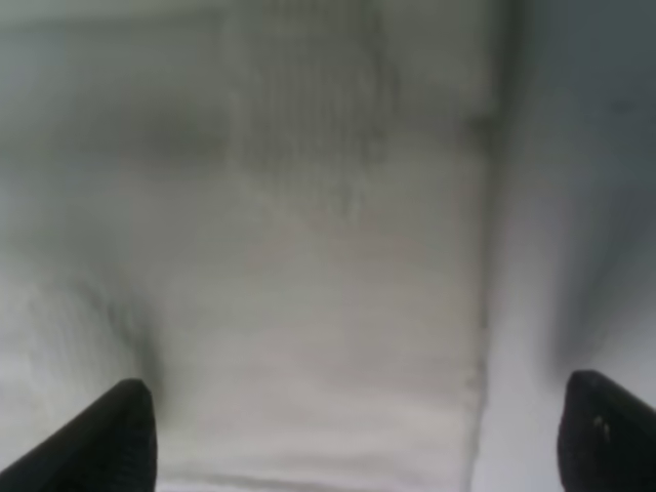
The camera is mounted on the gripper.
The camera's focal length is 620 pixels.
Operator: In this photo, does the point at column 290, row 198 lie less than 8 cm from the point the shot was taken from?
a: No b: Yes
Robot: a
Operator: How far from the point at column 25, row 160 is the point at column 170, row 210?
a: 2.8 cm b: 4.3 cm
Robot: a
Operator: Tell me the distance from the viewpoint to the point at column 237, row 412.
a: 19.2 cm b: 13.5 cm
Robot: b
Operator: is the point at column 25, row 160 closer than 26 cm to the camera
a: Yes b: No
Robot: a
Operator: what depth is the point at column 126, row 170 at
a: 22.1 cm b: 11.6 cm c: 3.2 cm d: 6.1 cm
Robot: b
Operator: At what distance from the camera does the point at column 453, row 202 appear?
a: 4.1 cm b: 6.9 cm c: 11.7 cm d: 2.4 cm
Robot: c
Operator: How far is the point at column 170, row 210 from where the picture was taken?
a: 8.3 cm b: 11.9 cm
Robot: b
